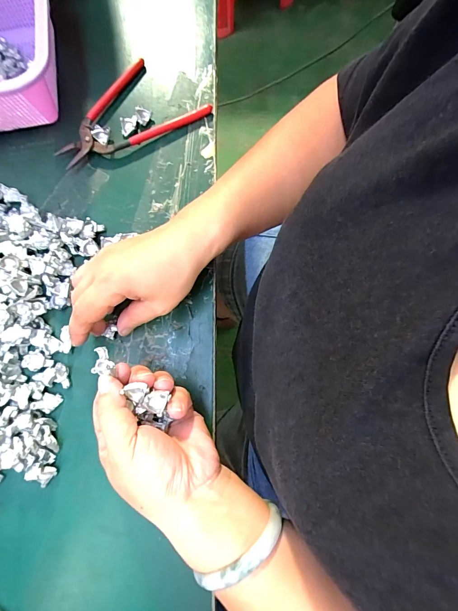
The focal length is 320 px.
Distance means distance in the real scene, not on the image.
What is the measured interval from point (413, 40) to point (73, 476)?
1.252ft

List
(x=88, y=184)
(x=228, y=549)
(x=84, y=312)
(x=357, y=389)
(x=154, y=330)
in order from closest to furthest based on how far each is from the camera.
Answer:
(x=357, y=389) → (x=228, y=549) → (x=84, y=312) → (x=154, y=330) → (x=88, y=184)

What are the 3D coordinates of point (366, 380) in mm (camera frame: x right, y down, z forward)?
(61, 33, 141)

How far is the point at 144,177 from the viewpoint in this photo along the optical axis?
33.7cm

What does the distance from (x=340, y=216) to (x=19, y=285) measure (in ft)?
0.905

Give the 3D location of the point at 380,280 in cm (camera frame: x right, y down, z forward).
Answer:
(7.2, -1.2, 15.2)

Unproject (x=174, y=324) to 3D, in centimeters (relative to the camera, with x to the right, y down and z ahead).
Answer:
(-5.1, 1.8, 29.9)

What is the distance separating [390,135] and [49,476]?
0.348 meters

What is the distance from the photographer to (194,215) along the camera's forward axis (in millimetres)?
259

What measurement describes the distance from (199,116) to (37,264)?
0.745 feet

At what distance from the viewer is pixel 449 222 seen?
13.6cm

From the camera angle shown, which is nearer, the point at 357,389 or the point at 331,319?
the point at 357,389

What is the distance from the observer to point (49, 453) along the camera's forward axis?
0.275 meters

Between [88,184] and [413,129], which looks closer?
[413,129]

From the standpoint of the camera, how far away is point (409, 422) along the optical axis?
13.1 cm

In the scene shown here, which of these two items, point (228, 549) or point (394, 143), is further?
point (228, 549)

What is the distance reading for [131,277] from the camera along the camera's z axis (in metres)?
0.234

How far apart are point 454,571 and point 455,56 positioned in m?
0.217

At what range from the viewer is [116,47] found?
14.98 inches

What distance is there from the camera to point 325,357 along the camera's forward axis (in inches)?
6.71

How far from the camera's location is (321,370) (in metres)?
0.171

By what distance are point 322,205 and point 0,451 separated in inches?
11.96

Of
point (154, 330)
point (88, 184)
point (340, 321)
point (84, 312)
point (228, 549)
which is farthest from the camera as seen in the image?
point (88, 184)
